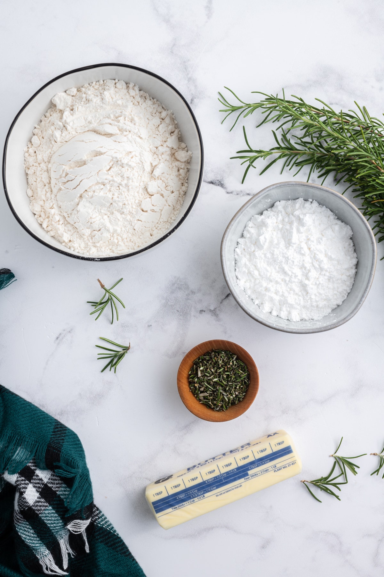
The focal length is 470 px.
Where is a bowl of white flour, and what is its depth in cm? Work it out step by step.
Pixel: (299, 257)
Edge pixels: (227, 227), (369, 287)
Size in the image = √((369 − 227)² + (287 − 227)²) = 154 px
Real size ≈ 11.4 cm
Depth = focal length × real size / size in the image = 470 × 11.4 / 154 = 34.8 cm
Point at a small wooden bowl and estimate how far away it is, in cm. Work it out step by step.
Pixel: (192, 397)
Edge pixels: (213, 421), (219, 340)
Size in the image = √((219 − 213)² + (421 − 340)²) = 81 px
Real size ≈ 6.4 cm
Depth = focal length × real size / size in the image = 470 × 6.4 / 81 = 37.1 cm
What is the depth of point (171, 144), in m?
0.351
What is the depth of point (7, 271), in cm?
37.7
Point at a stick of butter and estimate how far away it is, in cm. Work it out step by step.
Pixel: (223, 479)
Edge pixels: (152, 509), (295, 449)
Size in the image = √((295 − 152)² + (509 − 449)²) = 155 px
Real size ≈ 12.2 cm
Depth = focal length × real size / size in the image = 470 × 12.2 / 155 = 37.0 cm
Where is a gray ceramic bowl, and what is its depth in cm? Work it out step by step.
Pixel: (343, 214)
Edge pixels: (234, 217), (369, 287)
Size in the image = √((369 − 234)² + (287 − 217)²) = 152 px
Real size ≈ 11.2 cm
Depth = focal length × real size / size in the image = 470 × 11.2 / 152 = 34.6 cm
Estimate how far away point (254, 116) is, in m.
0.375
